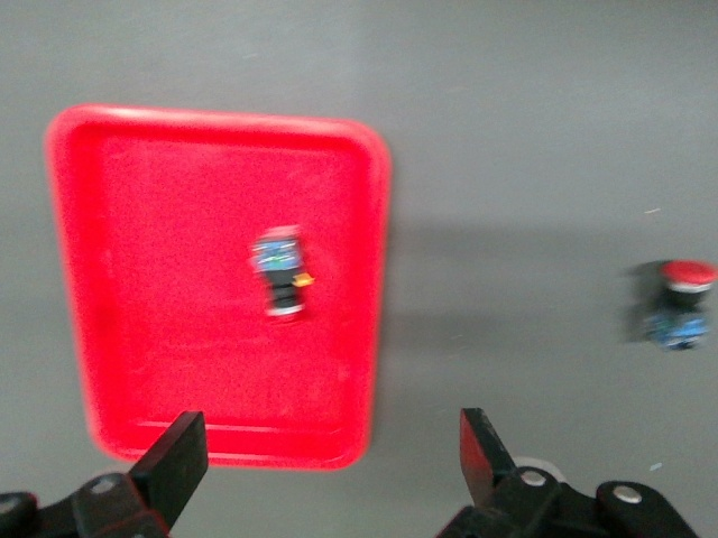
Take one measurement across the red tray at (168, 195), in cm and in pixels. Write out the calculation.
Physical size ≈ 26.9 cm
Edges: (67, 279), (379, 298)
Size in pixels = √((379 − 67)² + (298 − 279)²) = 313 px
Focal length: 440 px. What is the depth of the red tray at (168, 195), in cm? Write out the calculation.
Depth = focal length × physical size ÷ size in pixels = 440 × 26.9 ÷ 313 = 37.8 cm
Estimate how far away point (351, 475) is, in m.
0.475
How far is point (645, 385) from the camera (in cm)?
44.4
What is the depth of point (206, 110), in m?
0.355
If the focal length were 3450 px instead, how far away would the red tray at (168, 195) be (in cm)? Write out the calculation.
Depth = focal length × physical size ÷ size in pixels = 3450 × 26.9 ÷ 313 = 296.5 cm
